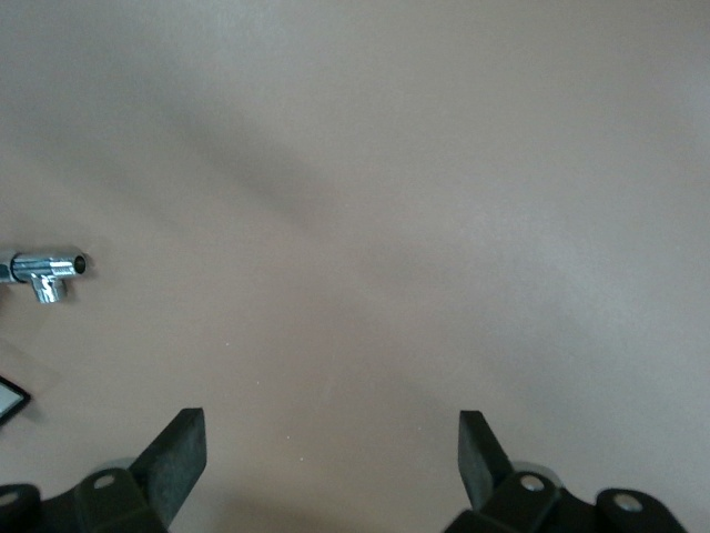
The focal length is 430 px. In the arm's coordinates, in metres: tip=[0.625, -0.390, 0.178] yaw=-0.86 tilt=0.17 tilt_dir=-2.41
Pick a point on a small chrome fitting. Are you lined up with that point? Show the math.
Small chrome fitting: pixel (43, 273)
Where the gripper would land: (343, 290)
Gap right in the image ~ -0.224 m
Gap up in the image ~ 0.024 m
Image right, in the arm's axes = (cos(yaw), sin(yaw)) = (cos(-0.86), sin(-0.86)) = (0.652, -0.758)
Image up, in the arm's axes = (-sin(yaw), cos(yaw)) = (0.758, 0.652)
Move = gap right * image right + gap up * image up = -0.224 * (0.652, -0.758) + 0.024 * (0.758, 0.652) = (-0.128, 0.185) m
New position = tip + move = (0.625, -0.390) + (-0.128, 0.185) = (0.497, -0.205) m
Length of the move = sqrt((-0.128)**2 + 0.185**2) = 0.225 m
Lined up (within 0.02 m)? 0.225 >= 0.02, so no
